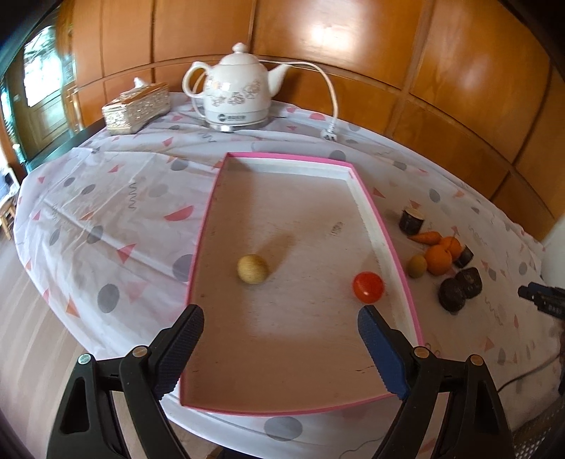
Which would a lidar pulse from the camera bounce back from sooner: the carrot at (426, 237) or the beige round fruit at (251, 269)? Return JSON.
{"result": "the beige round fruit"}
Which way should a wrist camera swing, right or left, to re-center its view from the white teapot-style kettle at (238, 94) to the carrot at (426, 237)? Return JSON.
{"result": "right"}
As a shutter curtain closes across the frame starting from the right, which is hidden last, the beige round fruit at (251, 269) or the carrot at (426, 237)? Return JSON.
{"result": "the beige round fruit"}
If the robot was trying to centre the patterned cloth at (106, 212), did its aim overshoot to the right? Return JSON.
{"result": "yes"}
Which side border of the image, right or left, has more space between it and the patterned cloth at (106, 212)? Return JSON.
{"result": "right"}
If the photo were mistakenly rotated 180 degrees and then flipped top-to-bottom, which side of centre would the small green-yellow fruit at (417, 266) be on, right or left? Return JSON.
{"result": "left"}
